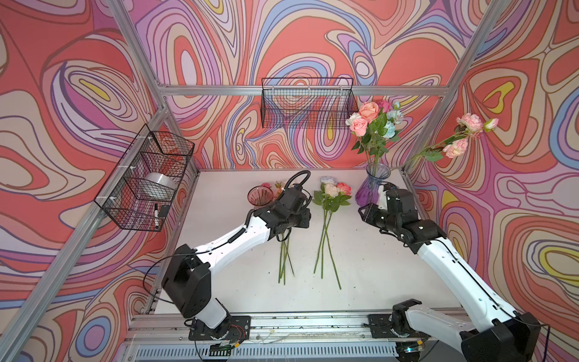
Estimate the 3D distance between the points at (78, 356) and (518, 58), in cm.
147.5
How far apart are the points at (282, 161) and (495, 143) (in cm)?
89.2
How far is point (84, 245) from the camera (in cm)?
56.1
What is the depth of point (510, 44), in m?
0.685
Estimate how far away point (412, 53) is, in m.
0.841
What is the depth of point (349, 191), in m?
1.105
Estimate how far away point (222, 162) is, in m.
1.236
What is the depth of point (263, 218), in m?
0.575
